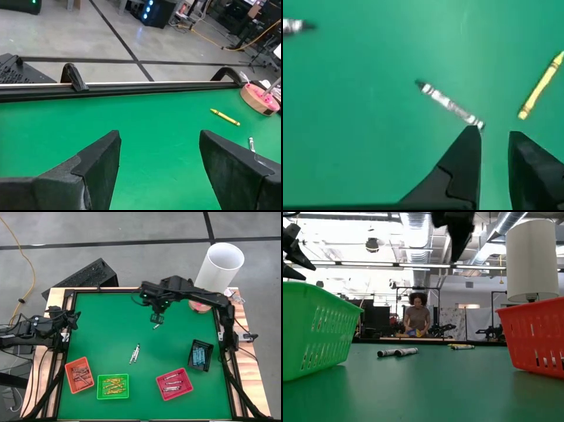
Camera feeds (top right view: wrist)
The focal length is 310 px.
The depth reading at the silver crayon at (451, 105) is 0.332 meters.
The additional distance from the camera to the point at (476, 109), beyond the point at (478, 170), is 0.253 meters.
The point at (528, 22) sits 0.325 meters from the camera.
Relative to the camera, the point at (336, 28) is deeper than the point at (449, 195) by 0.260 meters.
